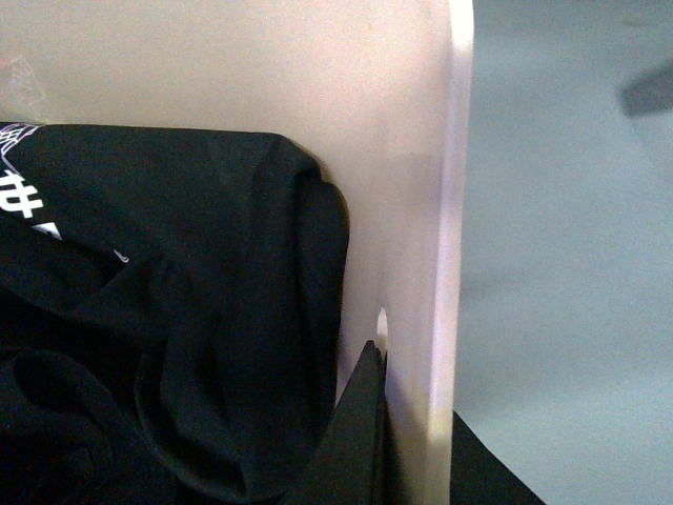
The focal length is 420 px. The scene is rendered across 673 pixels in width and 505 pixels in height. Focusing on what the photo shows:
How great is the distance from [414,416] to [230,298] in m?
0.137

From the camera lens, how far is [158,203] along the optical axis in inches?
7.96

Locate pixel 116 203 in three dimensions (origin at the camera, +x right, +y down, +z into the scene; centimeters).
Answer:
(-10.8, -2.6, 20.4)

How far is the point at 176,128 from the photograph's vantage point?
20.8cm

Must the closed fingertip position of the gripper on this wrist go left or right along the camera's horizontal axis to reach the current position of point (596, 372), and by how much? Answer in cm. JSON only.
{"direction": "right", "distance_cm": 19.9}

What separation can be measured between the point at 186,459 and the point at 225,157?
0.446 ft

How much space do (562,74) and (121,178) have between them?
36.4 centimetres

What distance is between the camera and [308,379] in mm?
180

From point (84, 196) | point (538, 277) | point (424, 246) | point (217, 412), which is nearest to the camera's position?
point (424, 246)

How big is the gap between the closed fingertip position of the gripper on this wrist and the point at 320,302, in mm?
84

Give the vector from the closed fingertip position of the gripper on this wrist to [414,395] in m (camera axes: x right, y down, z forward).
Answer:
(0.005, 0.000, -0.031)

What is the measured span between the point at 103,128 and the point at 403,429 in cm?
21.0

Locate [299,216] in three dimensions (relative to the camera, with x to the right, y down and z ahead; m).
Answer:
(-0.017, -0.019, 0.188)

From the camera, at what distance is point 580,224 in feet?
1.136

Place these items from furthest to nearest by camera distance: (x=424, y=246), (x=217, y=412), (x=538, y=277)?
(x=538, y=277), (x=217, y=412), (x=424, y=246)

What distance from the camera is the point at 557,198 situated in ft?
1.143

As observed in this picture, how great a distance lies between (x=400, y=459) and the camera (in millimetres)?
74

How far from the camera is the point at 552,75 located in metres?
0.363

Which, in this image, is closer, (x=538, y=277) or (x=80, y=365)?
(x=80, y=365)

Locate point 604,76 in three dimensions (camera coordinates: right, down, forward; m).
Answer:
(0.236, -0.160, 0.366)

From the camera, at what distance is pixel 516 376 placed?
0.326 m

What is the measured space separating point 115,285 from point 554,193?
1.089 feet

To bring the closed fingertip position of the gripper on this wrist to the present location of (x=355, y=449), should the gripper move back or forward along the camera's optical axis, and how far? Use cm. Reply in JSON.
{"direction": "back", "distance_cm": 3.5}

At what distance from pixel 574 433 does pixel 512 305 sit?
10.9 centimetres

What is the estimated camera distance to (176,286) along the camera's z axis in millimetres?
208
